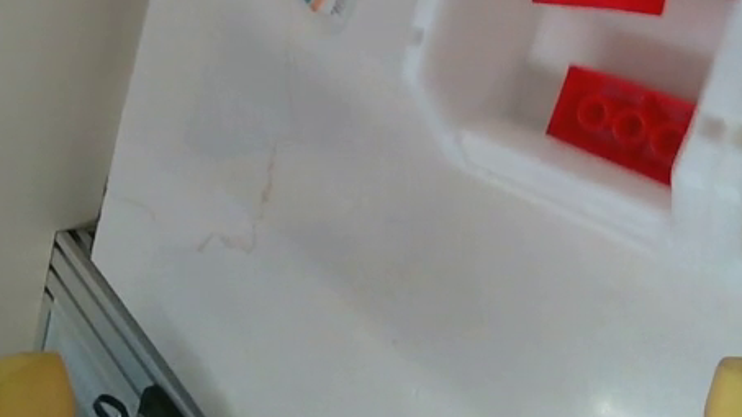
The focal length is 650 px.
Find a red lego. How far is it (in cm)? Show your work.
Location: (610, 116)
Opposite edges: (607, 159), (634, 84)
Size in pixels = sqrt((634 - 607)**2 + (159 - 84)**2) = 80 px
Physical size ~ 3.1 cm
Depth = focal length * physical size / size in pixels = 650 * 3.1 / 80 = 25.2 cm
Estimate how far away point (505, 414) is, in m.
0.321
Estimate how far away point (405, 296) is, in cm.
36.1
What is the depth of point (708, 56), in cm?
25.1
